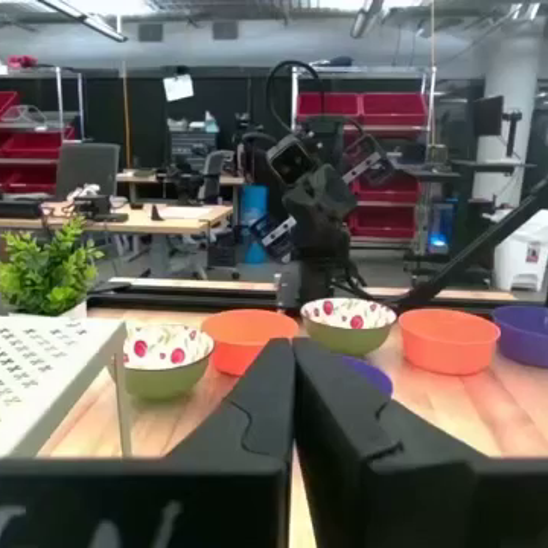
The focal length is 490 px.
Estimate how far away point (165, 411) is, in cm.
49.5
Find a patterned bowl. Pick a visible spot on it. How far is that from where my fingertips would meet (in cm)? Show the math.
Where the fingertips would meet: at (295, 365), depth ≈ 11.0 cm
Patterned bowl: at (341, 334), depth ≈ 58.2 cm
Ahead = object depth - fingertip depth = 58.2 - 11.0 = 47.2 cm
Right of the fingertips ≈ 9.9 cm
Down from the fingertips ≈ 4.6 cm
Straight-line distance = √(ahead² + right² + down²) = √(47.2² + 9.9² + 4.6²) = 48.4 cm
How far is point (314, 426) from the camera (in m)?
0.08
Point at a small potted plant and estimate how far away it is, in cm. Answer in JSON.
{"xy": [43, 279], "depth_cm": 55.7}
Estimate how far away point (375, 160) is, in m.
0.59
